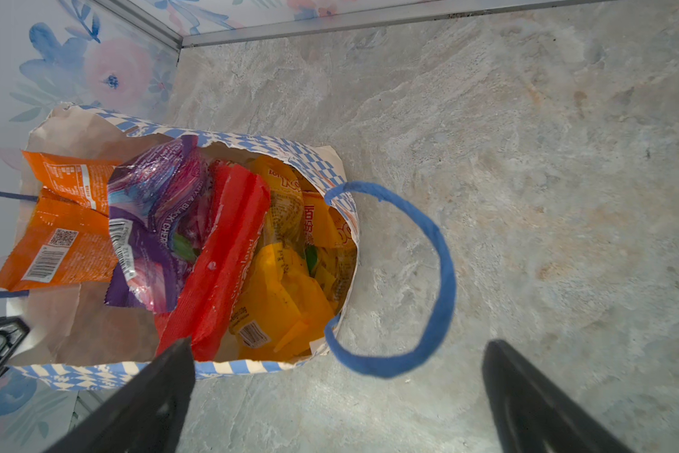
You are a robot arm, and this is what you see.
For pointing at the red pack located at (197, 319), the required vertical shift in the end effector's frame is down.
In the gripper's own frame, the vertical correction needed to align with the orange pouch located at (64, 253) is 8.0 cm down.
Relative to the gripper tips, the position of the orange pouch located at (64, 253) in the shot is higher.
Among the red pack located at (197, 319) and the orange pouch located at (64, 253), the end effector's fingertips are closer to the red pack.
